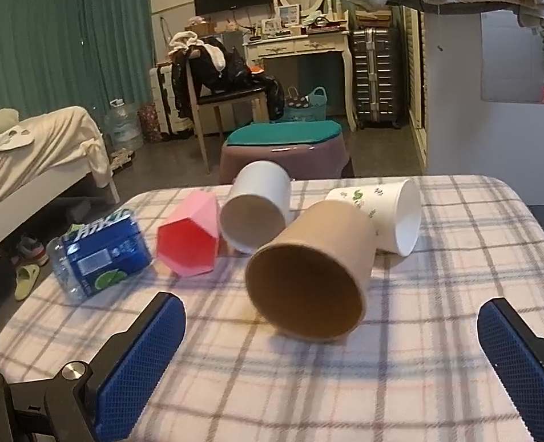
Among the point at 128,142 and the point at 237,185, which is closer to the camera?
the point at 237,185

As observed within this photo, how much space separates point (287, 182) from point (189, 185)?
1.620m

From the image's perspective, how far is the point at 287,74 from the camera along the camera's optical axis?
2530 mm

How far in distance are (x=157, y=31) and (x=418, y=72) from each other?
243.1cm

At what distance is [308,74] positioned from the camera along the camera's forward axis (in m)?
2.479

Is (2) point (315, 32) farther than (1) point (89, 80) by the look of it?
No

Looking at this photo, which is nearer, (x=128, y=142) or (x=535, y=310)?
(x=535, y=310)

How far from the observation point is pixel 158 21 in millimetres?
2815

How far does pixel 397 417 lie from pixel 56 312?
34.8 centimetres

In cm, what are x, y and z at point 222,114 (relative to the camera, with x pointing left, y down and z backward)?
(38.6, -78.6, -255.7)

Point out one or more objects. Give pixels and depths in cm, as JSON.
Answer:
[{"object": "pink faceted cup", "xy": [190, 238], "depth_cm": 33.8}, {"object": "white cup", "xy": [257, 212], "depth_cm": 35.0}, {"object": "brown paper cup", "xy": [313, 271], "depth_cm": 30.0}, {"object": "plaid-covered table", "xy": [390, 382], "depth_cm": 20.7}, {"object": "blue-labelled plastic bottle", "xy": [96, 255], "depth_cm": 33.0}]

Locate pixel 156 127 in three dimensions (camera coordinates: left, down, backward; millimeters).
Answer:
(1039, -796, -2924)

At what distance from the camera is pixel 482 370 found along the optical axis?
0.191m

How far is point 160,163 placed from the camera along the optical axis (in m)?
2.429

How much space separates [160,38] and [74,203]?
1920 millimetres

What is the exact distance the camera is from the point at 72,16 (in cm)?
283.4

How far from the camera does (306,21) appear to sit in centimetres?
219.8

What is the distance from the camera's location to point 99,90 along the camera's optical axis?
339.3 centimetres
